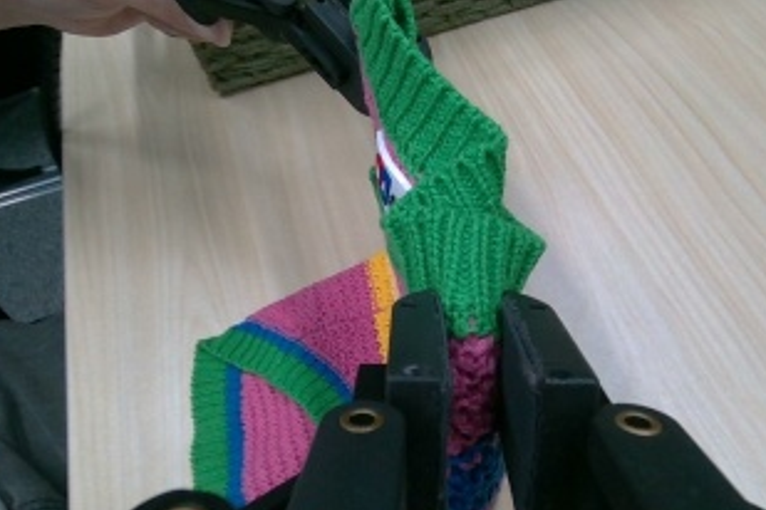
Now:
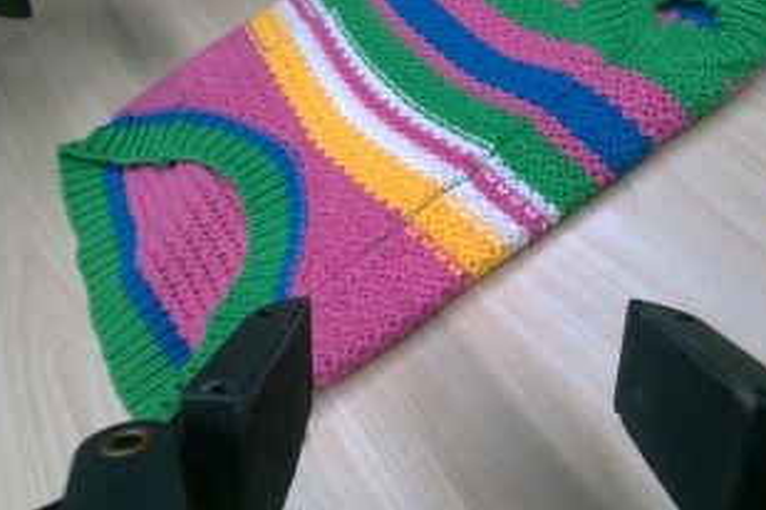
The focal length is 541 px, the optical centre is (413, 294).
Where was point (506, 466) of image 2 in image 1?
out of view
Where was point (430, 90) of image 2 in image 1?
hidden
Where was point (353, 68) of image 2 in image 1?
hidden
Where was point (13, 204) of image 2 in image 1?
[136, 355]
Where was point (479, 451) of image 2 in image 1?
out of view
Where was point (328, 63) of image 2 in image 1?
hidden
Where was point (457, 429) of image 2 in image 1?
out of view
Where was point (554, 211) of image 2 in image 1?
out of view
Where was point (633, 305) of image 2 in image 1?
on the gripper
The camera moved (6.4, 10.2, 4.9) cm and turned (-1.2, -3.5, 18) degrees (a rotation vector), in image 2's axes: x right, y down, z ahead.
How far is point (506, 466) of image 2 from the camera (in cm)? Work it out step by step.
In image 1: out of view, so can't triangulate
Depth ≈ 13.0 cm
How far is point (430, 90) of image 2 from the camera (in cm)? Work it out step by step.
In image 1: hidden, so can't triangulate
Depth ≈ 18.3 cm
